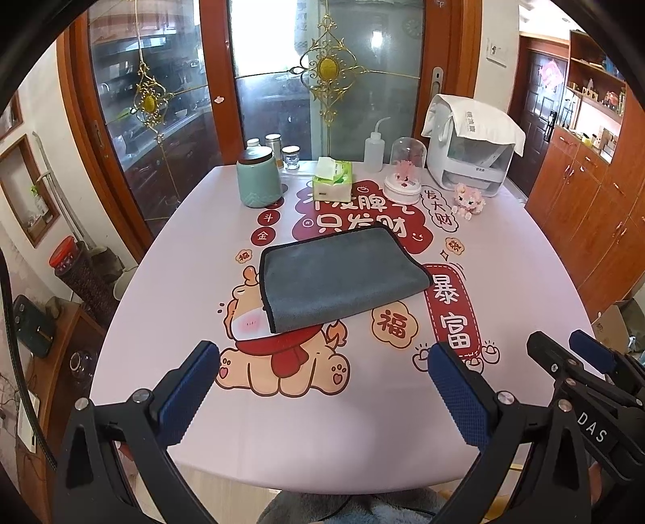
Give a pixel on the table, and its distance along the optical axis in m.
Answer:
(524, 282), 0.447 m

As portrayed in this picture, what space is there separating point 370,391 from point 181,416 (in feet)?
1.01

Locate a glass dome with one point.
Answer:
(405,169)

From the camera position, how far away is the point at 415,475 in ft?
0.78

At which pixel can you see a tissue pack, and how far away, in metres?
(332, 181), 0.588 metres

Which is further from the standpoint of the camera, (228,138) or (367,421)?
(228,138)

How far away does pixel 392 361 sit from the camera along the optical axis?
1.168ft

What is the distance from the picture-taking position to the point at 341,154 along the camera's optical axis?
847 mm

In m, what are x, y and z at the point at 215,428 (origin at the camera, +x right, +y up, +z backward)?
(-0.154, -0.226, -0.286)

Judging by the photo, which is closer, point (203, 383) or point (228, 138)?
point (203, 383)

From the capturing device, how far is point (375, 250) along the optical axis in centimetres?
49.5

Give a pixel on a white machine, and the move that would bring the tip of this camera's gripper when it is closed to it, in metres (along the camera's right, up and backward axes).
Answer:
(471, 148), offset (0.450, 0.405, -0.441)

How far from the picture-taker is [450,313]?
408 mm

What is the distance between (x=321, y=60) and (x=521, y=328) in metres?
0.89

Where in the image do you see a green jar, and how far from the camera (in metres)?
(258, 177), 0.553 metres

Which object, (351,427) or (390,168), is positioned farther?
(390,168)

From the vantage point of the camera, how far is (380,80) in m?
0.60

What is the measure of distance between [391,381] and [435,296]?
7.44 inches

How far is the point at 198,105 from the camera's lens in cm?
68.0

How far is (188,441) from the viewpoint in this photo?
0.871 feet

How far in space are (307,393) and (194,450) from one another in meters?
0.20

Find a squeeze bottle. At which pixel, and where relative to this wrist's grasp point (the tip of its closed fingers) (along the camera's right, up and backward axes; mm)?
(372, 151), offset (161, 416, -568)

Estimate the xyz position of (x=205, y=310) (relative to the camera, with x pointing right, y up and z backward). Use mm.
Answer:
(-212, -69, -419)
